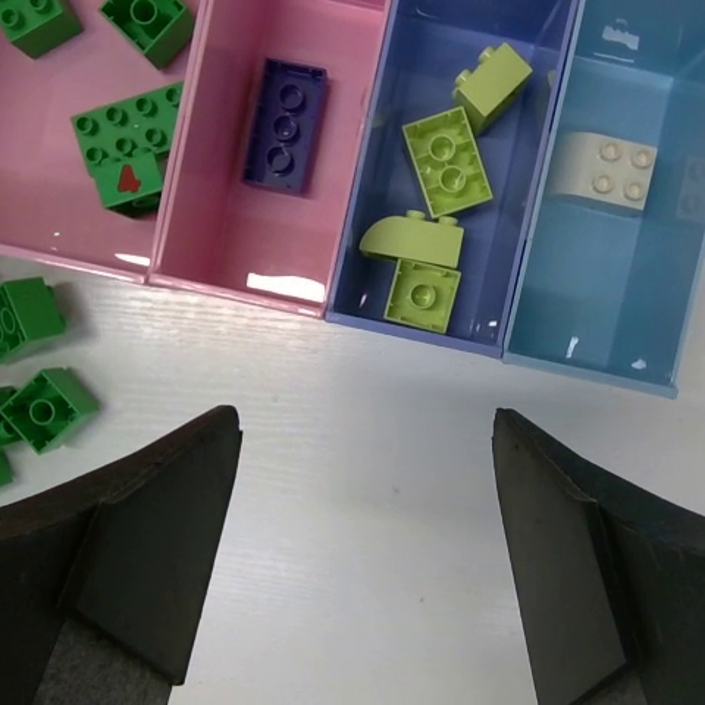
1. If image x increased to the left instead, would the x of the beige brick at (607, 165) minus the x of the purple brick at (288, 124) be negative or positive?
negative
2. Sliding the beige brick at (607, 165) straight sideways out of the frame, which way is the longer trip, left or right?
left
